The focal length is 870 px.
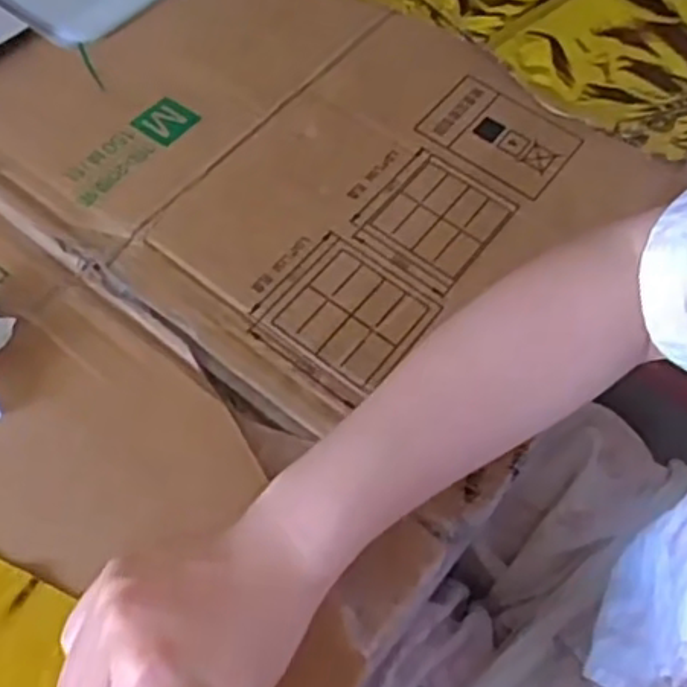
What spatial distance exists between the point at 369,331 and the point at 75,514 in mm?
178

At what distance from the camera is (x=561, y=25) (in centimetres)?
62.6

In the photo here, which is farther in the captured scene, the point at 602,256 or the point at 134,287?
the point at 134,287

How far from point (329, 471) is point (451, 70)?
350 mm

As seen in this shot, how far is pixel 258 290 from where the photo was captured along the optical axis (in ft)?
1.599

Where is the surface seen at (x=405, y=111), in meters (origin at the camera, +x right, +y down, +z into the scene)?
(0.042, -0.155, 0.571)

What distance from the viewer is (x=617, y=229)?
407 millimetres

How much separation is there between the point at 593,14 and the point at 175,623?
0.532 metres

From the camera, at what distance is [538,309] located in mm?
377

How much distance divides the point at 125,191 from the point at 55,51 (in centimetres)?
14.2

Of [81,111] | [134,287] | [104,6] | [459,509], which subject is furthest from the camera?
[104,6]

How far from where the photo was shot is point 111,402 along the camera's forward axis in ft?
1.459

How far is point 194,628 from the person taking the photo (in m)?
0.307

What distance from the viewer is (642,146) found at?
1.897ft

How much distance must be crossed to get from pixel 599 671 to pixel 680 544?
0.082 metres

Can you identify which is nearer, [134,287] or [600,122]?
[134,287]

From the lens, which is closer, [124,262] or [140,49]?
[124,262]

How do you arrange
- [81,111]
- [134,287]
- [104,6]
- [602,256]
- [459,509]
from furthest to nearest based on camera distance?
[104,6]
[81,111]
[134,287]
[459,509]
[602,256]

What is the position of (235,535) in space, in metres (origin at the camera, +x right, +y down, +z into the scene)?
(-0.042, 0.073, 0.344)

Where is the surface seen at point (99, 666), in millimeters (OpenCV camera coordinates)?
(-83, 109, 307)

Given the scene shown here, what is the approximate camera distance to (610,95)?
23.32 inches

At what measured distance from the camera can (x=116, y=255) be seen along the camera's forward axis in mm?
494
